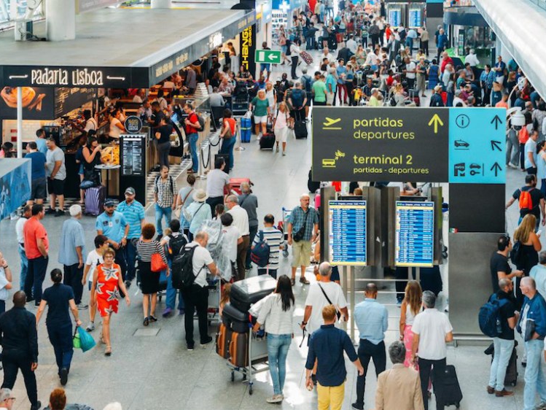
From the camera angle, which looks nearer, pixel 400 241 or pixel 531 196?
pixel 400 241

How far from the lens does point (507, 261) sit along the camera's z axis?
39.7 feet

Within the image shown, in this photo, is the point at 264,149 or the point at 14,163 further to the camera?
the point at 264,149

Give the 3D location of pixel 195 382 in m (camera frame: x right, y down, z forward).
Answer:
(-0.83, 1.89, 11.59)

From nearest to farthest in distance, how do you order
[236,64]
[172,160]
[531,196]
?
[531,196] < [172,160] < [236,64]

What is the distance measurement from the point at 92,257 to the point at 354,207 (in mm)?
3120

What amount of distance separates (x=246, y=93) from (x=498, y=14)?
1259cm

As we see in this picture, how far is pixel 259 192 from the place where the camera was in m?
21.0

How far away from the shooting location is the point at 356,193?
13482 mm

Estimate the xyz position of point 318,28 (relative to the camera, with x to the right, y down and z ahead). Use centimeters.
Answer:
(250, -979, 6031)

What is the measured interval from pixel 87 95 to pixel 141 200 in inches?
265

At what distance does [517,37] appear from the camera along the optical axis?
15.5m

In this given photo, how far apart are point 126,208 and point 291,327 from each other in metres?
4.51

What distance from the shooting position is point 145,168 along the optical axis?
62.7ft

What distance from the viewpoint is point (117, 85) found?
1829 cm

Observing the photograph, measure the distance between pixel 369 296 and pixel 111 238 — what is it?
15.7ft

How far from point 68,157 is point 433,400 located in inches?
434

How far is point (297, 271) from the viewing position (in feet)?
51.8

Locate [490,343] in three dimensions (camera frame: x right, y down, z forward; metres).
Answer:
(2.52, 1.61, 12.61)

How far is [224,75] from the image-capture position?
3157cm

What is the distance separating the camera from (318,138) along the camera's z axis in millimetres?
12585

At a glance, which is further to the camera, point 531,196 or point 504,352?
point 531,196

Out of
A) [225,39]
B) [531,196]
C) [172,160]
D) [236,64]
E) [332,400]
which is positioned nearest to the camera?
[332,400]
